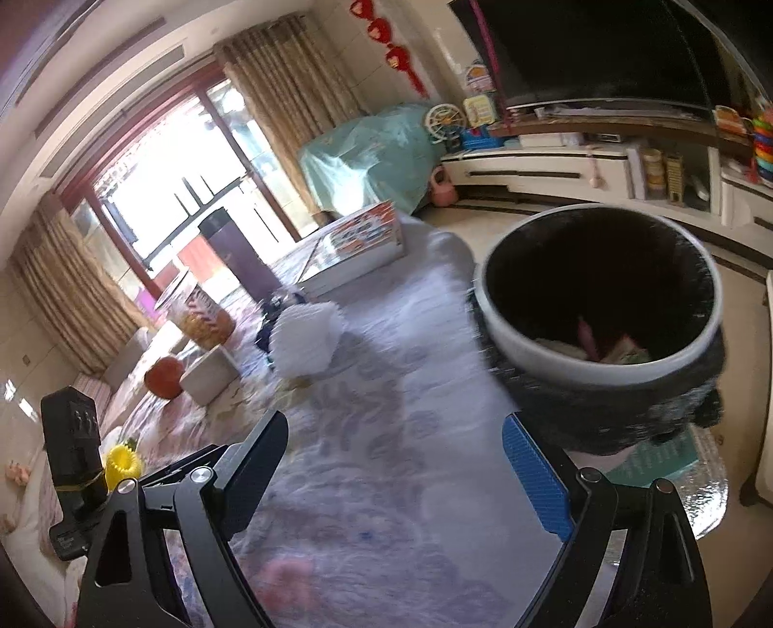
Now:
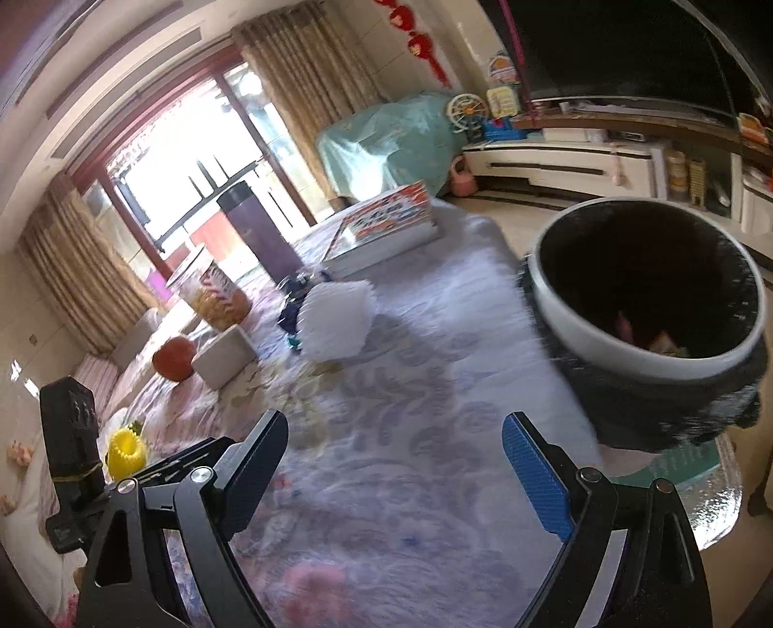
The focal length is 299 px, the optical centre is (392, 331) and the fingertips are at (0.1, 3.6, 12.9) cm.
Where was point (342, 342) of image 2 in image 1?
[311, 360]
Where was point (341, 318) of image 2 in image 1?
[308, 337]
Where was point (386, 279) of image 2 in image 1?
[354, 298]
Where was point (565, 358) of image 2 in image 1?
[503, 369]
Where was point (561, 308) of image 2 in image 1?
[498, 323]
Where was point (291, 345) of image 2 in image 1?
[269, 363]
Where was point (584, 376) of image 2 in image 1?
[520, 385]
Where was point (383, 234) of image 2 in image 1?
[352, 254]
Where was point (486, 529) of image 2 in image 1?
[428, 524]
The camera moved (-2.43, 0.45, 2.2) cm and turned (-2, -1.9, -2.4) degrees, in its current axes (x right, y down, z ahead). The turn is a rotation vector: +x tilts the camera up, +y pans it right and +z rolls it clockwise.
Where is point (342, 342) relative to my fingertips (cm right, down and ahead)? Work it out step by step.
Same point in image 1: (311, 360)
Lens distortion: too large to triangulate
Depth ≈ 23.6 cm
Right of the camera = (x − centre x) × depth / focal length = (342 − 392) × 23.6 / 299 = -3.9 cm
Down from the camera = (y − centre y) × depth / focal length = (342 − 331) × 23.6 / 299 = 0.9 cm
Offset = (right, down, depth) − fingertips = (-3.9, 0.9, 23.6) − (0.1, 3.6, 12.9) = (-4.0, -2.7, 10.7) cm
Between the fingers? no
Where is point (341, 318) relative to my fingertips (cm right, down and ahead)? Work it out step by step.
Same point in image 1: (308, 337)
Lens distortion: too large to triangulate
Depth ≈ 23.6 cm
Right of the camera = (x − centre x) × depth / focal length = (341 − 392) × 23.6 / 299 = -4.0 cm
Down from the camera = (y − centre y) × depth / focal length = (318 − 331) × 23.6 / 299 = -1.0 cm
Offset = (right, down, depth) − fingertips = (-4.0, -1.0, 23.6) − (0.1, 3.6, 12.9) = (-4.1, -4.6, 10.7) cm
Between the fingers? no
